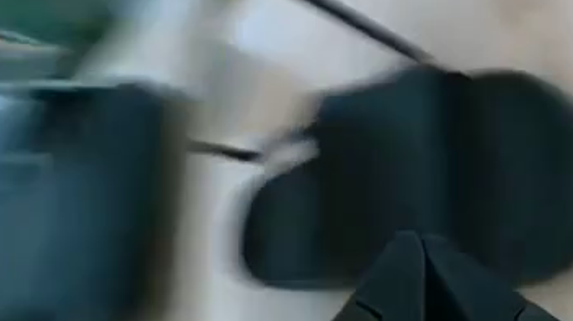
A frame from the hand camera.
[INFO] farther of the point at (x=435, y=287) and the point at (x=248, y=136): point at (x=248, y=136)
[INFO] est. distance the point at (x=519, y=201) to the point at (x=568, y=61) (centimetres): 9
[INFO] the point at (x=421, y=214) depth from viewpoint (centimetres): 24
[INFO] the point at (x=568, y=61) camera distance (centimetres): 25
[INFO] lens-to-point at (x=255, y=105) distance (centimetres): 53
